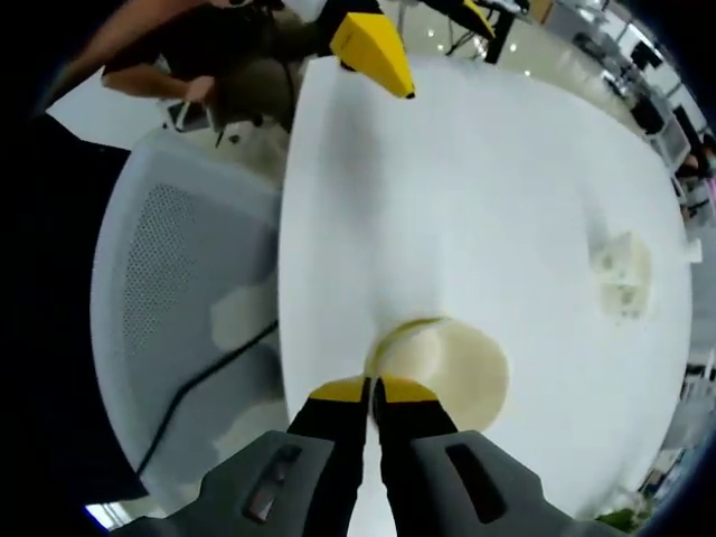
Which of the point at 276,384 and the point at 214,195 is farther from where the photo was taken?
the point at 276,384

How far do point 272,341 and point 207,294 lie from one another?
0.097 m

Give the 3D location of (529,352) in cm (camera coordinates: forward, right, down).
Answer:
(20.4, 17.5, 8.7)

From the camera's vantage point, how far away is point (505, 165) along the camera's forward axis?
234mm

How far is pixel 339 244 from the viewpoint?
228 millimetres

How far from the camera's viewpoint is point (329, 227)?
0.757ft

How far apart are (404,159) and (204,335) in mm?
273

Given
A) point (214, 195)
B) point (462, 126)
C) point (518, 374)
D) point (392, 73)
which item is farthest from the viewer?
point (462, 126)

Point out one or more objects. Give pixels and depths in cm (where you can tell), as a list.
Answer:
- black cable [203,376]
- cream paper cup [448,360]
- white table [470,168]: 23.4 cm
- white mesh chair [168,291]

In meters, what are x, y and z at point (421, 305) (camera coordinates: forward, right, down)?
(0.217, 0.049, 0.031)

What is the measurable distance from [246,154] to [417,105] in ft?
4.204

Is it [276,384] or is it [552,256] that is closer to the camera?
[552,256]

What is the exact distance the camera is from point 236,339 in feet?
0.691

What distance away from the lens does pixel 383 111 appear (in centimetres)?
25.0

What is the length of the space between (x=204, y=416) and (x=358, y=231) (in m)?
0.253

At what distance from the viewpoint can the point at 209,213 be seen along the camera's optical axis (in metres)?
0.179

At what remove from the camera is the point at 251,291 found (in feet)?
0.751

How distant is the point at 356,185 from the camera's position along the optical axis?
236mm
